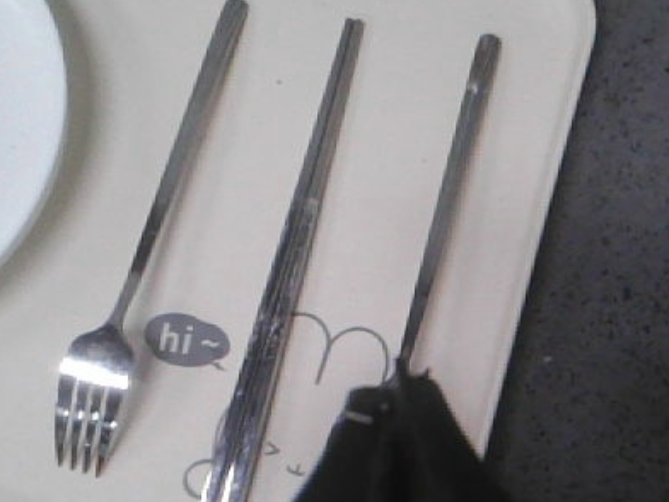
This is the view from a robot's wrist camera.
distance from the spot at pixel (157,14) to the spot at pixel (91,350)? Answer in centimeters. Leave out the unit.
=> 13.5
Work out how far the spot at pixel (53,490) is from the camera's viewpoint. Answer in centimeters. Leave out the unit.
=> 30.3
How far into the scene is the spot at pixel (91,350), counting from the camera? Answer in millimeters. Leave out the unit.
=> 296
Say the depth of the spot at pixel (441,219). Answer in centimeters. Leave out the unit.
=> 30.7
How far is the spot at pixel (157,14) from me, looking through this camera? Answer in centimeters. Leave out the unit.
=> 33.7
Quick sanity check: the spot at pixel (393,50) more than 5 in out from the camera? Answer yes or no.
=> yes
